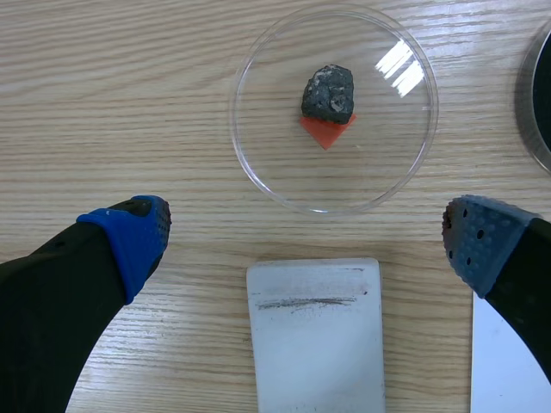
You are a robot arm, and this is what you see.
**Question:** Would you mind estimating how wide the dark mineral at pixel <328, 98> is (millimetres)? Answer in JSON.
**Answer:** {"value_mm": 20}

